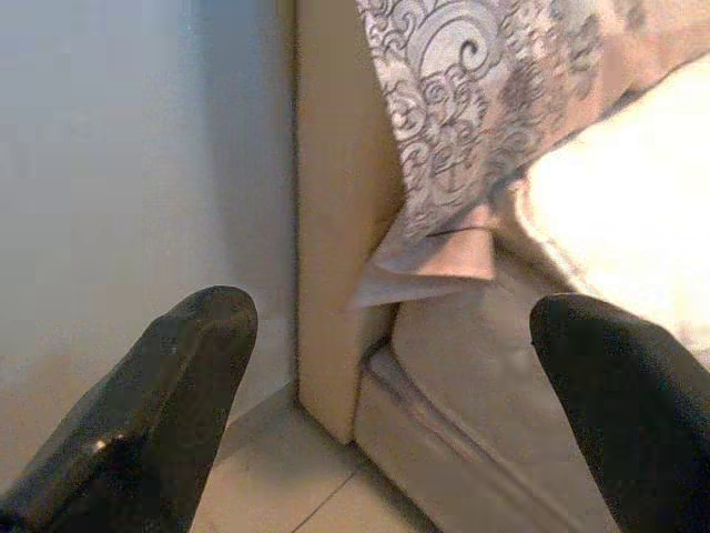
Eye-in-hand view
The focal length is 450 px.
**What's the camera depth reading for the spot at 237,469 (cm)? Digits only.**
81.5

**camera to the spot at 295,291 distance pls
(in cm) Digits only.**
66.4

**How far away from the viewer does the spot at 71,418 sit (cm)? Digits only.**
6.0

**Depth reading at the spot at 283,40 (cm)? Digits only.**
42.3

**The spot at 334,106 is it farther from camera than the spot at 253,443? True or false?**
False

